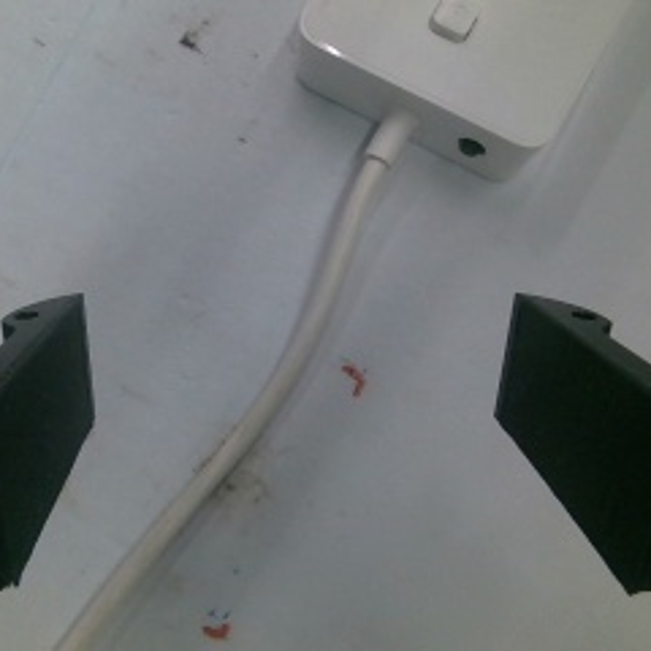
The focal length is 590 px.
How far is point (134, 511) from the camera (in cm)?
20.3
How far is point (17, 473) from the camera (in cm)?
8.0
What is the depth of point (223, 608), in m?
0.198
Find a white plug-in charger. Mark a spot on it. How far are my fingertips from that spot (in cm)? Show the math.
Where the fingertips would meet: pixel (294, 364), depth ≈ 11.4 cm
White plug-in charger: pixel (481, 63), depth ≈ 17.7 cm
Ahead = object depth - fingertip depth = 17.7 - 11.4 = 6.3 cm
Right of the fingertips ≈ 6.2 cm
Down from the fingertips ≈ -8.7 cm
Straight-line distance = sqrt(ahead^2 + right^2 + down^2) = sqrt(6.3^2 + 6.2^2 + (-8.7)^2) = 12.4 cm
